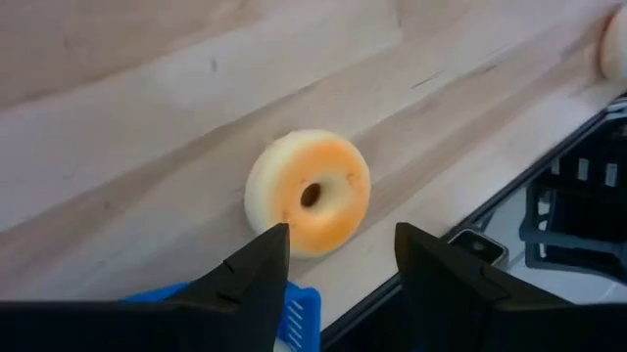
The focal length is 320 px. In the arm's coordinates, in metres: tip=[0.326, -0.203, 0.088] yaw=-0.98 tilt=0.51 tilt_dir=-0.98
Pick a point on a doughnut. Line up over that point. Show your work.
Doughnut: at (308, 182)
Spot straight below the gripper: (263, 170)
Error right in the picture ≈ 0.023 m
Error up in the picture ≈ -0.009 m
Picture right, in the arm's axes = (cos(yaw), sin(yaw)) = (cos(-0.98), sin(-0.98)) = (0.557, -0.830)
Picture up, in the arm's axes = (-sin(yaw), cos(yaw)) = (0.830, 0.557)
Move = error right × picture right + error up × picture up = 0.023 × (0.557, -0.830) + (-0.009) × (0.830, 0.557) = (0.005, -0.024) m
Goal = tip + move = (0.326, -0.203) + (0.005, -0.024) = (0.331, -0.227) m
Length of the move = √(0.005² + (-0.024)²) = 0.025 m
Already lined up (within 0.02 m)? 0.025 ≥ 0.02, so no
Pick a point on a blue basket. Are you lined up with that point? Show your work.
Blue basket: at (299, 326)
Spot straight below the gripper: (263, 170)
Error right in the picture ≈ 0.002 m
Error up in the picture ≈ -0.082 m
Picture right, in the arm's axes = (cos(yaw), sin(yaw)) = (cos(-0.98), sin(-0.98)) = (0.557, -0.830)
Picture up, in the arm's axes = (-sin(yaw), cos(yaw)) = (0.830, 0.557)
Move = error right × picture right + error up × picture up = 0.002 × (0.557, -0.830) + (-0.082) × (0.830, 0.557) = (-0.067, -0.047) m
Goal = tip + move = (0.326, -0.203) + (-0.067, -0.047) = (0.259, -0.250) m
Length of the move = √((-0.067)² + (-0.047)²) = 0.082 m
Lined up (within 0.02 m)? 0.082 ≥ 0.02, so no
